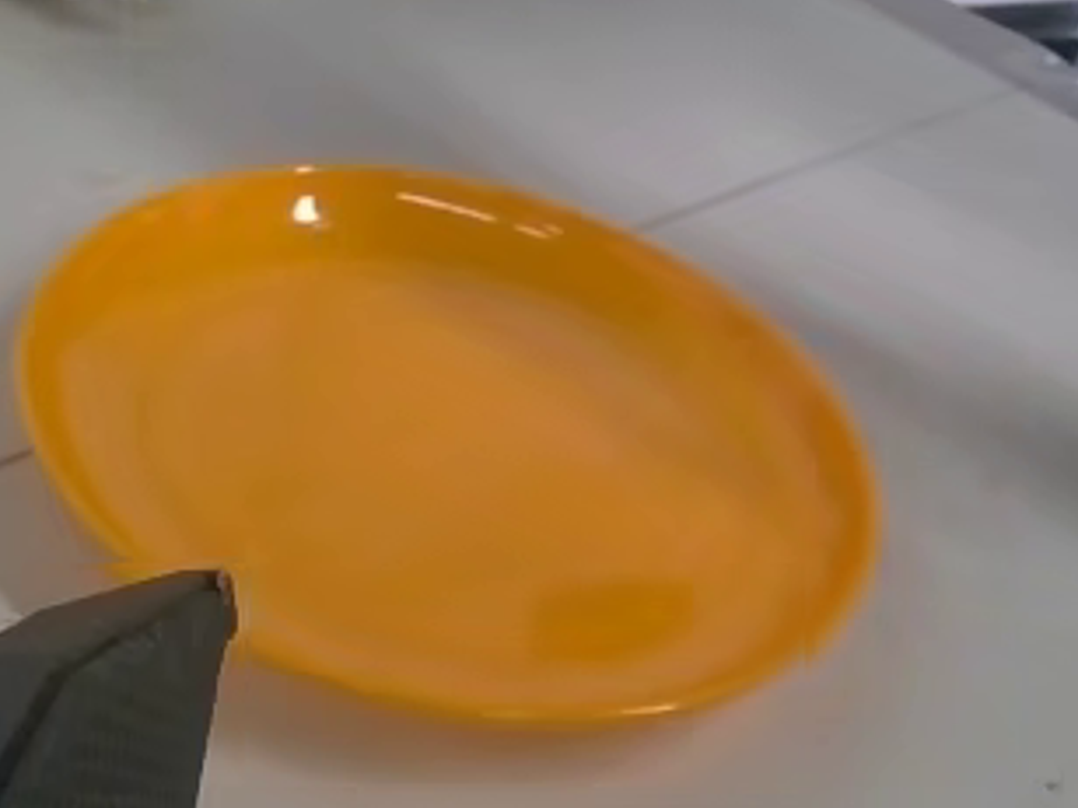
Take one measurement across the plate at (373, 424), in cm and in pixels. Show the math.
Real size ~ 19.6 cm
Opposite edges: (28, 309), (865, 588)
Size in pixels = sqrt((865 - 28)**2 + (588 - 309)**2) = 882 px
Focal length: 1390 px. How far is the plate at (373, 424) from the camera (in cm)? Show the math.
Depth = focal length * real size / size in pixels = 1390 * 19.6 / 882 = 30.9 cm
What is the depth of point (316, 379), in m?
0.339
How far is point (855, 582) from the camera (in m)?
0.316
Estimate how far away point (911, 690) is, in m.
0.325
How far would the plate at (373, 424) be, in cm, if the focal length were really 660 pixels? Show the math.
Depth = focal length * real size / size in pixels = 660 * 19.6 / 882 = 14.7 cm
